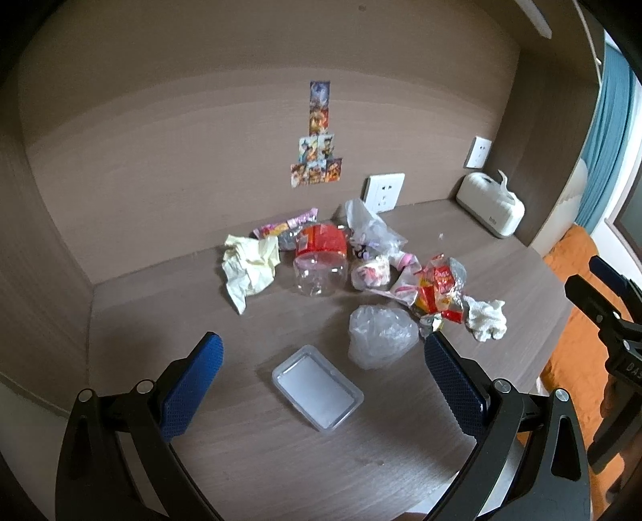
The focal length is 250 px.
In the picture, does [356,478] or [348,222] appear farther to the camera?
[348,222]

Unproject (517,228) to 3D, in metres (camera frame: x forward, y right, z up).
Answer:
(0.492, 0.515, 0.107)

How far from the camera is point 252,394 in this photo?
235mm

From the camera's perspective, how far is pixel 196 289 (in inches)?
12.48

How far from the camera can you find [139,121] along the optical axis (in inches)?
7.28

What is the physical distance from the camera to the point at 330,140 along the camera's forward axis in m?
0.326

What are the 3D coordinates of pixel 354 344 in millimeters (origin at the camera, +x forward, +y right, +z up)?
(256, 35, -81)

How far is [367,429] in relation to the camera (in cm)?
22.0

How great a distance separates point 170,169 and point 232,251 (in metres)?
0.142

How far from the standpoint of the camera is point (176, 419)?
0.200ft

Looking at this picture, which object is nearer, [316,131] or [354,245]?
[316,131]

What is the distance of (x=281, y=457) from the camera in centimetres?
19.3

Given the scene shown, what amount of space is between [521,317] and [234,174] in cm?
52.9

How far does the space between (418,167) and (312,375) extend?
42.4 cm

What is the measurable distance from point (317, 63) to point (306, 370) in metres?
0.373

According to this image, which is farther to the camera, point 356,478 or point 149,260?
point 149,260

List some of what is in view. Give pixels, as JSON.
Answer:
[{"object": "crumpled clear bag", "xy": [381, 334]}, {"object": "clear plastic tray", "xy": [316, 386]}]

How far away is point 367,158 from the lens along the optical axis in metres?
0.377
